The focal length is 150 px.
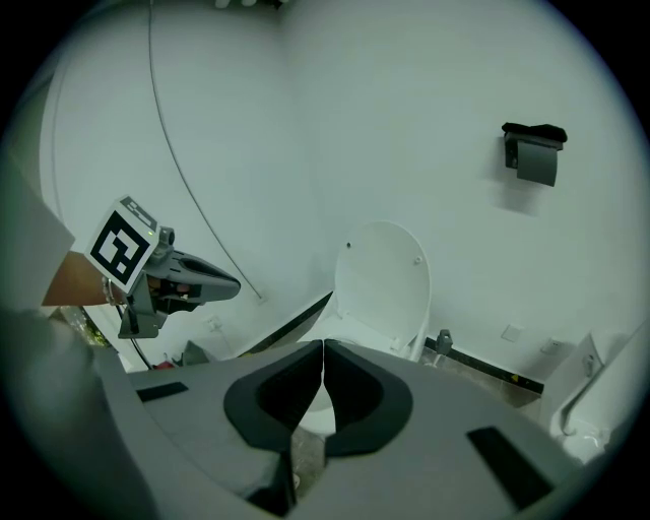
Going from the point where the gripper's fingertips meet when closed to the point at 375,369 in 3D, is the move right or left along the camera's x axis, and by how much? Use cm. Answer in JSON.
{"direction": "right", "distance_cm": 3.2}

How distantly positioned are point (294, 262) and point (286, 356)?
994mm

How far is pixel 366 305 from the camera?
1.841ft

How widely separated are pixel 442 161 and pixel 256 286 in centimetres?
112.1

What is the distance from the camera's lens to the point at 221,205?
67.2 cm

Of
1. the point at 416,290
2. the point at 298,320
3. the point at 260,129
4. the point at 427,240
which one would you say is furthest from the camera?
the point at 298,320

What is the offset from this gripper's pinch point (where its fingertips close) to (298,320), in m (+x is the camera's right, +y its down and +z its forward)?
(-0.206, 0.422, 1.071)

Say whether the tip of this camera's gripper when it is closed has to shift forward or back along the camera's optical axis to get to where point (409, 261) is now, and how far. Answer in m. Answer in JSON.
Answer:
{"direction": "forward", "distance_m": 0.297}

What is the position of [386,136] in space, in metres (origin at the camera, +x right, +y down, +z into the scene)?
(0.270, -0.547, 0.533)

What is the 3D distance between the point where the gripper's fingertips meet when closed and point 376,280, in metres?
0.441

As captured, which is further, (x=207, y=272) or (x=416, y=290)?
(x=416, y=290)

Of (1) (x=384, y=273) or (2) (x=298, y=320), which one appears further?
(2) (x=298, y=320)

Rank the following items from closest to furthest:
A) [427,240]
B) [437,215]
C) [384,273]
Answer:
1. [384,273]
2. [437,215]
3. [427,240]

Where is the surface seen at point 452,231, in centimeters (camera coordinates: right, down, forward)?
(51.6, -12.3, 50.7)

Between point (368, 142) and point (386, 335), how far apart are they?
84.1cm

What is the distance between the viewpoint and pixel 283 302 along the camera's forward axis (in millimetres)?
1070

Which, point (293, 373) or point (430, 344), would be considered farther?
point (430, 344)

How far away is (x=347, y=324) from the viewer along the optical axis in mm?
596

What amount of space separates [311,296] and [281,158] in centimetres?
102.0

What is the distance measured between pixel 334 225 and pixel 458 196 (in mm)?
726

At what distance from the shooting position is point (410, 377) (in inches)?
2.11

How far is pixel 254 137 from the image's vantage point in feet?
2.226

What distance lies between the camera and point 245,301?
0.868m

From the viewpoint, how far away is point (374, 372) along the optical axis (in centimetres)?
6.1

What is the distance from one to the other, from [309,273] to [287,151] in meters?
0.864

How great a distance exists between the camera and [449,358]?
26.73 inches

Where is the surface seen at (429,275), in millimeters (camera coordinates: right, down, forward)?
(279, 38, 362)
